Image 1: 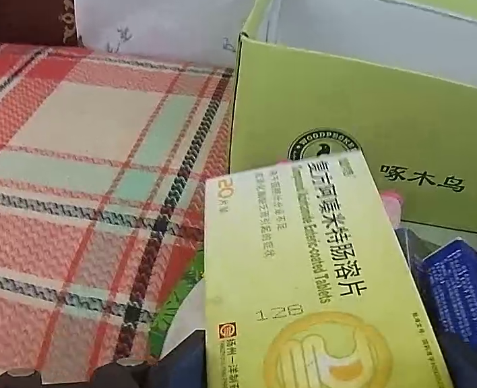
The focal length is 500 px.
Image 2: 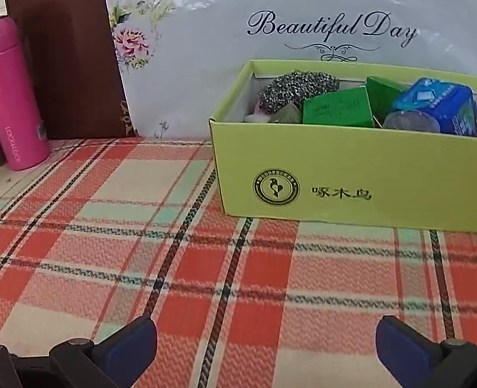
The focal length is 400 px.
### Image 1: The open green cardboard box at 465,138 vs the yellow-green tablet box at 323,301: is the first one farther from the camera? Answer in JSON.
{"estimate": true}

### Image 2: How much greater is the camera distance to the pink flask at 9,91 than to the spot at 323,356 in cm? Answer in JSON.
{"estimate_cm": 19.2}

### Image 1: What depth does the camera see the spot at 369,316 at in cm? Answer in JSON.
{"estimate_cm": 12.4}

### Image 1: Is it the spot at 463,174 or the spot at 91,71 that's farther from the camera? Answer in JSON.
{"estimate": "spot at 91,71"}

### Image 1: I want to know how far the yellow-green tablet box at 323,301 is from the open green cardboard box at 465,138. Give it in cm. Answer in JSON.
{"estimate_cm": 13.2}

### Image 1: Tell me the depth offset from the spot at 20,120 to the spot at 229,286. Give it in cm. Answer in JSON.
{"estimate_cm": -15.7}

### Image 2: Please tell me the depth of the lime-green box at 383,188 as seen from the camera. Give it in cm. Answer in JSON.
{"estimate_cm": 28.8}

